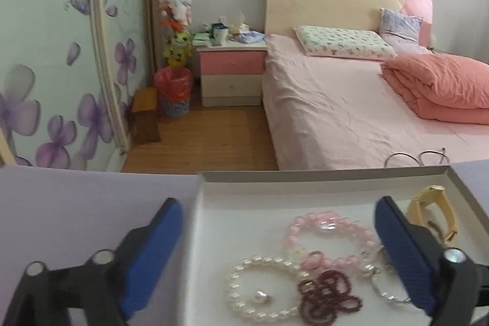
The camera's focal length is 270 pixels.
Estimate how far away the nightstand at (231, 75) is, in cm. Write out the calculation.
Physical size ~ 46.0 cm
Edge pixels: (230, 40), (233, 105)
Size in the image = sqrt((233 - 230)**2 + (105 - 40)**2) = 65 px
Depth = focal length * physical size / size in the image = 270 * 46.0 / 65 = 191.1 cm
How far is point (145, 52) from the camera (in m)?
1.756
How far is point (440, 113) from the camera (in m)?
1.119
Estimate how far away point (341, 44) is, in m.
1.662
